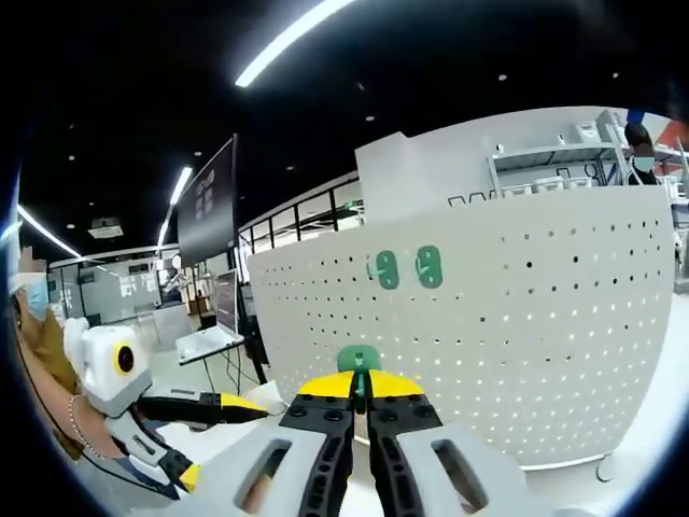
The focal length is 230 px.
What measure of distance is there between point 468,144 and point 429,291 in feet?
8.988

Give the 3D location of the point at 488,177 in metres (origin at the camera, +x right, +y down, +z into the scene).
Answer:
(1.475, -0.997, 2.133)

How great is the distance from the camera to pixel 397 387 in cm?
8.8

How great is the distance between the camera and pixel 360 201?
363.4cm

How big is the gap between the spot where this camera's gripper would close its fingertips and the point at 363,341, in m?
0.176

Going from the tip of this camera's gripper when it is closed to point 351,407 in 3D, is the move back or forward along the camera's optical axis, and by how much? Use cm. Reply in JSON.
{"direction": "back", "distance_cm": 5.4}

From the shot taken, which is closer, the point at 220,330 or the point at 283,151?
the point at 220,330

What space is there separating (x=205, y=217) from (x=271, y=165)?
118.12 inches

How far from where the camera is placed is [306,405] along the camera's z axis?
6.9 cm

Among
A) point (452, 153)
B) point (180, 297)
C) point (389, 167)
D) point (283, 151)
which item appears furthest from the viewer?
point (180, 297)

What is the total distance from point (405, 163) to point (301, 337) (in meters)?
2.682

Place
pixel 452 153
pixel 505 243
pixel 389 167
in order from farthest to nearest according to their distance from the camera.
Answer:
pixel 389 167
pixel 452 153
pixel 505 243

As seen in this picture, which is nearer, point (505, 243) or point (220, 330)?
point (505, 243)

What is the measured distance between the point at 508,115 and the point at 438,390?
299.0cm

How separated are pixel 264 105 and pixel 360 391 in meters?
2.720

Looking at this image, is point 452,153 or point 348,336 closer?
point 348,336

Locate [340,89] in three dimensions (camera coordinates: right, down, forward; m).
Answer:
(-0.177, -1.852, 1.880)

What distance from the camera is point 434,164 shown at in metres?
2.497

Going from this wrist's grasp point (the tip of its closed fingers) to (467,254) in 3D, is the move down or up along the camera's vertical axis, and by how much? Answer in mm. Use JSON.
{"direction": "up", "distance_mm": 66}

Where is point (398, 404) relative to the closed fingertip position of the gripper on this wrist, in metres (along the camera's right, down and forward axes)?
(0.004, -0.003, -0.054)

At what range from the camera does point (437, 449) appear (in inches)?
1.95

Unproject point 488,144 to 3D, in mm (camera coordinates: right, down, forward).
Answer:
(1233, -1139, 1675)

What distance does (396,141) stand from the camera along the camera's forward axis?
2.597 metres

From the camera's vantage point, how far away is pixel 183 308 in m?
3.320

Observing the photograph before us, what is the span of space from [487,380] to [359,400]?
0.193m

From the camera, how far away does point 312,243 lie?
1.082ft

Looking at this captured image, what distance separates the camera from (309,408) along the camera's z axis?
0.221 ft
